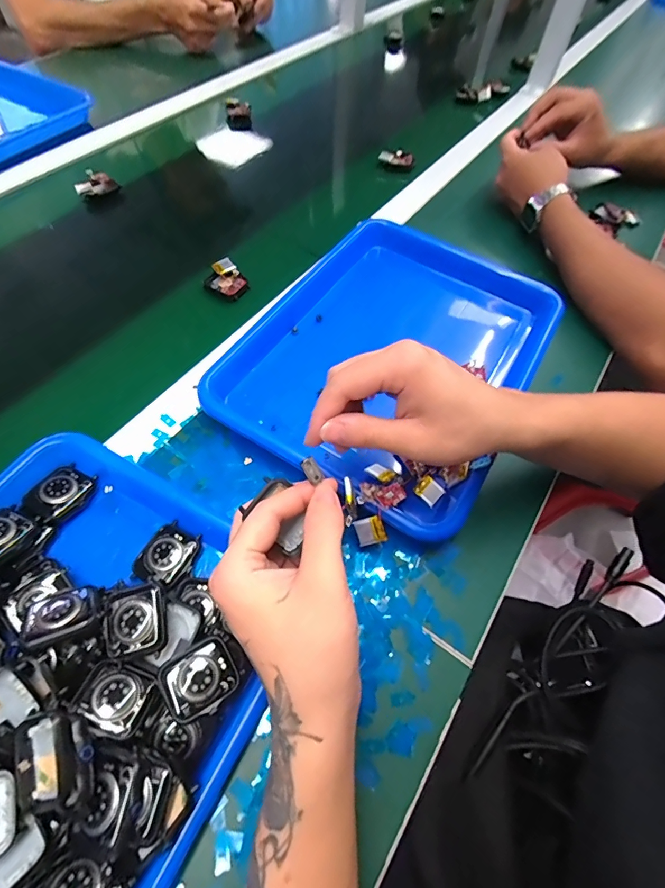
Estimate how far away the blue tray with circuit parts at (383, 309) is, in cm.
42.3
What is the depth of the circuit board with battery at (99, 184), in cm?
55.3
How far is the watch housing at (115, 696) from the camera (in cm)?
24.9
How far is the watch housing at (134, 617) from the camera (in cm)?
26.5
